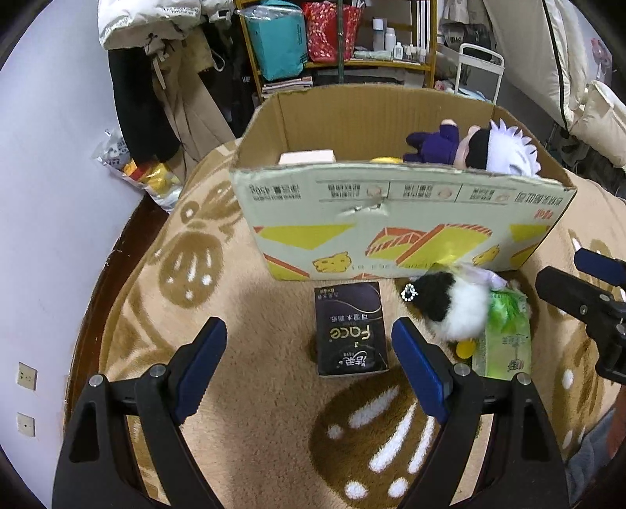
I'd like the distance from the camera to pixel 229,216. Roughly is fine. Roughly 27 cm from the viewpoint.
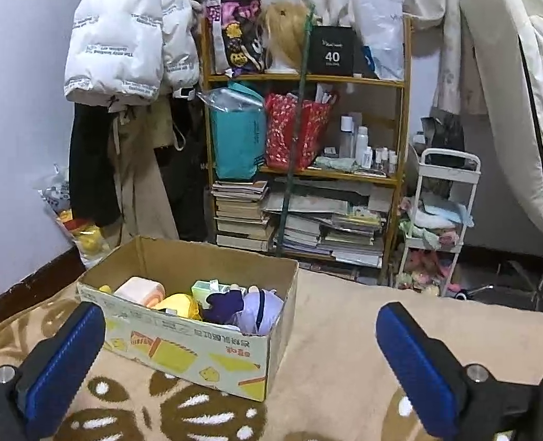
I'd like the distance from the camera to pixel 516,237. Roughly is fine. Roughly 119 cm from the viewpoint.
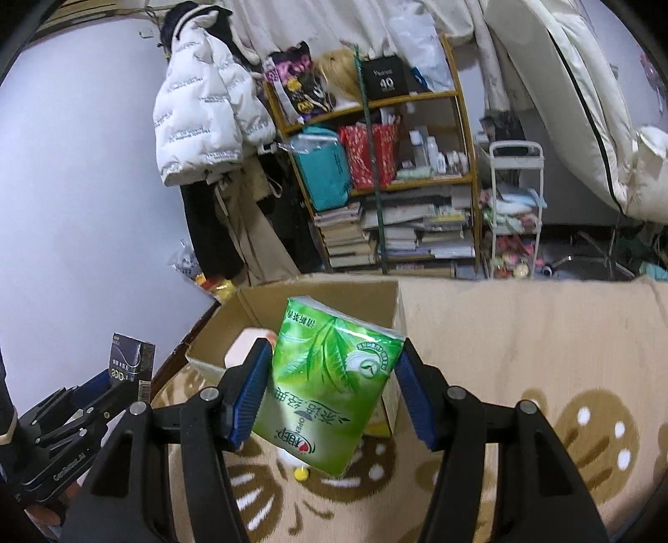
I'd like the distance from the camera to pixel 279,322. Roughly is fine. Roughly 39 cm from the viewpoint.
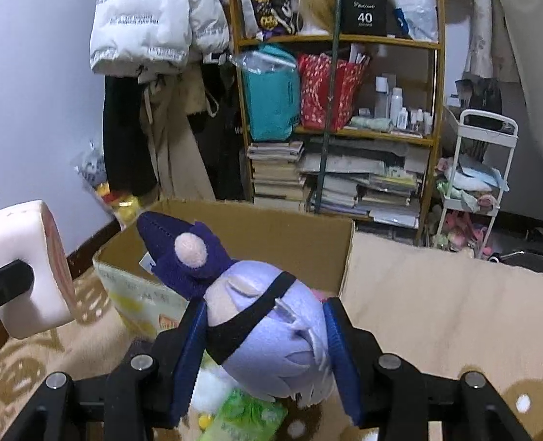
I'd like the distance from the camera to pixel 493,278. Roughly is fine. Roughly 36 cm from the viewpoint.
